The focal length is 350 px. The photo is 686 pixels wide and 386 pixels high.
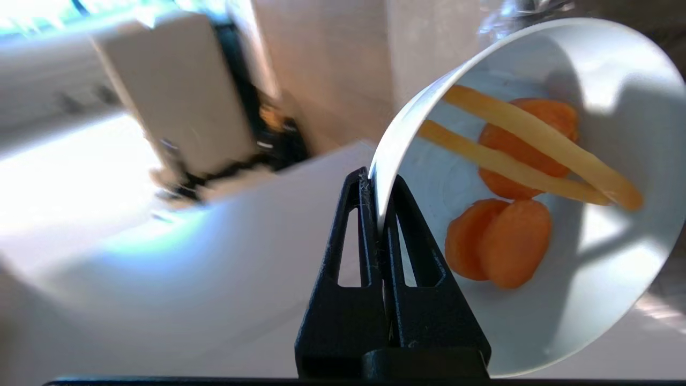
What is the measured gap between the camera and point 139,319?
1.604 ft

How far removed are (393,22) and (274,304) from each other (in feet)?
2.013

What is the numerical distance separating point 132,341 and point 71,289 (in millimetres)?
208

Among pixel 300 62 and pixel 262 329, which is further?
pixel 300 62

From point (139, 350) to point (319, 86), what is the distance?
100.1 centimetres

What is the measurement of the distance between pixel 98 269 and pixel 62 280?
0.061 m

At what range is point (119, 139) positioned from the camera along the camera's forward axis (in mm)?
2748

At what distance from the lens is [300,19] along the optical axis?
1.136 meters

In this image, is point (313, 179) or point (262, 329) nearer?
point (262, 329)

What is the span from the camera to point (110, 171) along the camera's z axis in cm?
231.6

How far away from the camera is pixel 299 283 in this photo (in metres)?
0.493

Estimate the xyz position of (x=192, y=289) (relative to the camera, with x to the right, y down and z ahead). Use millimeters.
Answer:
(-224, 136, 519)

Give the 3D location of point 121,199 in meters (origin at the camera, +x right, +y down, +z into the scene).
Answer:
(-1.275, 0.003, 2.001)

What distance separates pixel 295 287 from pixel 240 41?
180.9 centimetres

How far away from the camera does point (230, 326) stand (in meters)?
0.451

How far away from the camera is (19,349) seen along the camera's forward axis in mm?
487

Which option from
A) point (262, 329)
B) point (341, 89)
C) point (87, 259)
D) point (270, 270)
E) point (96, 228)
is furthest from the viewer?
point (96, 228)

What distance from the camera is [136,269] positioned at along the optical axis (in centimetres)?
58.3

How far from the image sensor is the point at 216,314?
47.0cm

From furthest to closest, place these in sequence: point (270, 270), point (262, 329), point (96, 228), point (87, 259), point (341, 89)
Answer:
point (96, 228)
point (341, 89)
point (87, 259)
point (270, 270)
point (262, 329)

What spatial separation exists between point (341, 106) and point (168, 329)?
85.9cm

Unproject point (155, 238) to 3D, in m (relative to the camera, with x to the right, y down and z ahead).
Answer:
(-0.349, 0.075, 0.647)

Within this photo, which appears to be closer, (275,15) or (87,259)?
(87,259)
